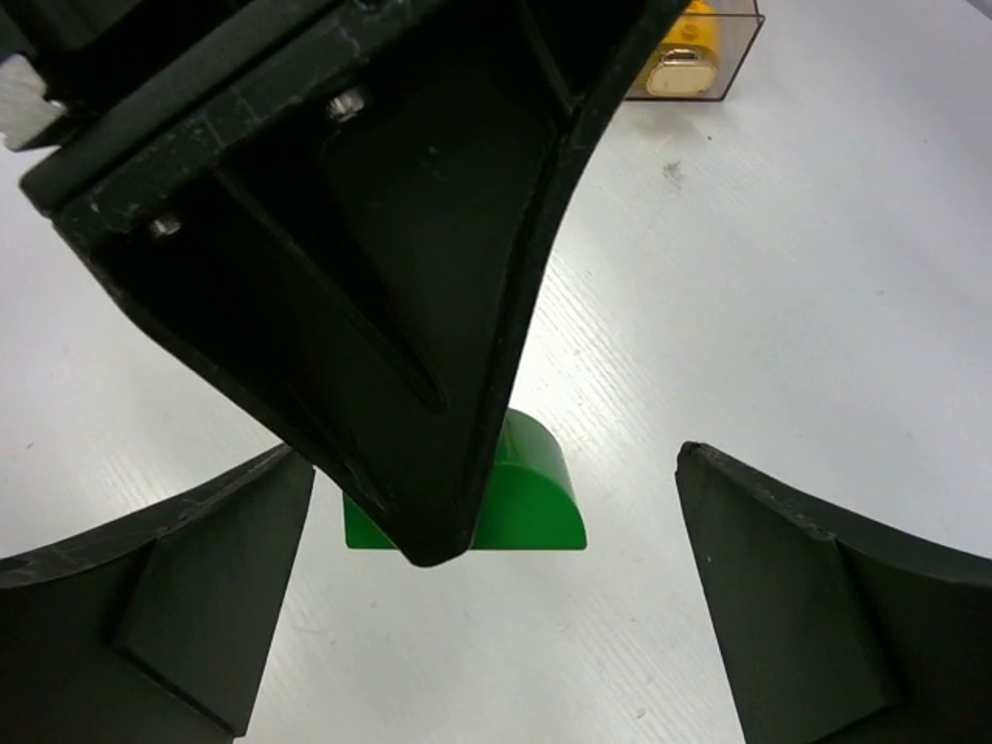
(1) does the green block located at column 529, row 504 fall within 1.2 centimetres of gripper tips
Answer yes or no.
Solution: No
